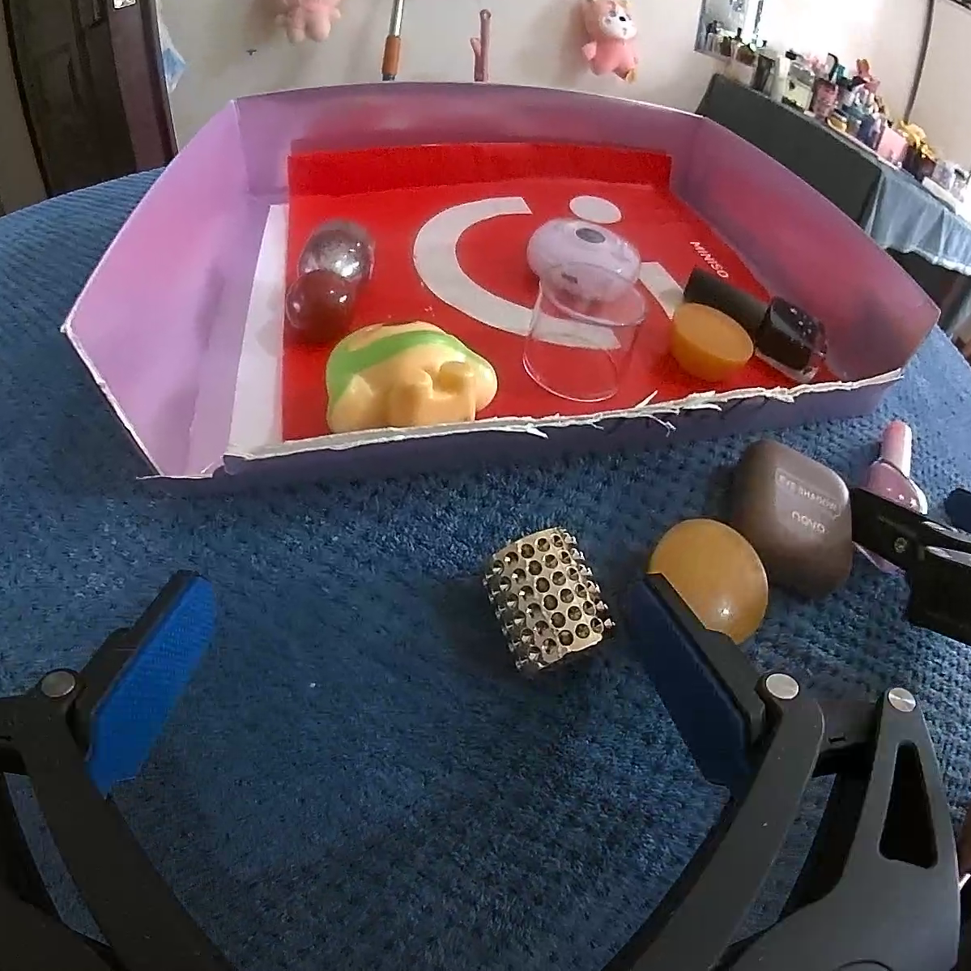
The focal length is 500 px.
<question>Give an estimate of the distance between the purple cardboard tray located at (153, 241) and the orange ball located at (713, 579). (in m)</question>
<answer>0.192</answer>
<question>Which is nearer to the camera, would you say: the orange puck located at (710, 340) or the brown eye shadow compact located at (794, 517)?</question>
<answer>brown eye shadow compact</answer>
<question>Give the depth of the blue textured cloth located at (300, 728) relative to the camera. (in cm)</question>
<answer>10.2</answer>
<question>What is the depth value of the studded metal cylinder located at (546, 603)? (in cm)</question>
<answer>10.4</answer>
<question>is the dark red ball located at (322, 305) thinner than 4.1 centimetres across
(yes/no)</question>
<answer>yes</answer>
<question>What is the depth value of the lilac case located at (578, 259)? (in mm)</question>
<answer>194</answer>
